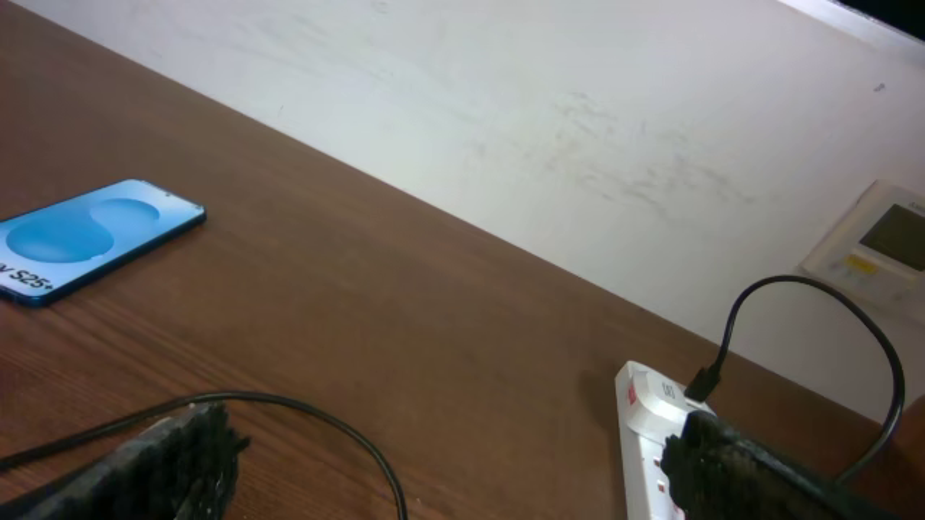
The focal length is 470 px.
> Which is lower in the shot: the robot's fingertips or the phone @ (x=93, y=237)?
The robot's fingertips
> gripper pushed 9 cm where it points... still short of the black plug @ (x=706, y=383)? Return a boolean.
True
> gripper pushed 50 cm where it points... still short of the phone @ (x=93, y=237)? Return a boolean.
False
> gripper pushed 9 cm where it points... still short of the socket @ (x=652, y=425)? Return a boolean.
True
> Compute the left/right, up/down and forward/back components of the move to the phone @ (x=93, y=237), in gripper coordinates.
Left: 26.1 cm; down: 5.2 cm; forward: 23.2 cm
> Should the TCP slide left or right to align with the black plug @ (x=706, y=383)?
Right
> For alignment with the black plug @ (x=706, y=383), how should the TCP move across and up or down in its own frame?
Right: 19.4 cm; down: 17.1 cm
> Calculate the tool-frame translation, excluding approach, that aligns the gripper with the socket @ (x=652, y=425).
Right: 14.5 cm; down: 19.0 cm
